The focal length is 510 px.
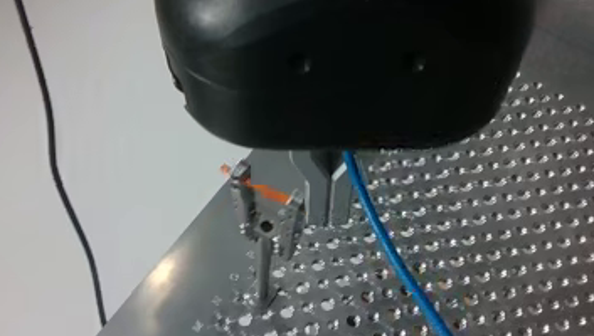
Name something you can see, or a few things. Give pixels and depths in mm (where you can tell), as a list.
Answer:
- clip post (265, 225): 240 mm
- blue cable (397, 264)
- black wire (54, 163)

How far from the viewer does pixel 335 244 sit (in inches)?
14.49

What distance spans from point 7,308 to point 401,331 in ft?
0.857

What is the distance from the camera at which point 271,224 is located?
23.9cm

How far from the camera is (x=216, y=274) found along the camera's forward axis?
13.72 inches

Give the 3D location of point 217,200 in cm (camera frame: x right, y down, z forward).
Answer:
(-5.8, 2.4, 37.6)

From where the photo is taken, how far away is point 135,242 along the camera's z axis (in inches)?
14.14

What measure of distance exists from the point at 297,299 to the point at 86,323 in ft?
0.455

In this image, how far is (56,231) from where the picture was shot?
1.185ft

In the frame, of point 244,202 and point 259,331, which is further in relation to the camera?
point 259,331

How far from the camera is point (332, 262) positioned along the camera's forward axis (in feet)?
1.182

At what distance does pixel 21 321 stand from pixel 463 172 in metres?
0.334

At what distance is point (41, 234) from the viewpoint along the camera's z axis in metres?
0.359

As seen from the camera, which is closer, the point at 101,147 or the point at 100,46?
the point at 101,147

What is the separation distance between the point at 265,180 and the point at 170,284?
0.103 metres

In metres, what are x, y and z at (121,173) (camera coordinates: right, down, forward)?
(-0.133, 0.005, 0.386)

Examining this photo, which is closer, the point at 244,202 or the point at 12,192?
the point at 244,202

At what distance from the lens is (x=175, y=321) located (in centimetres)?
33.1
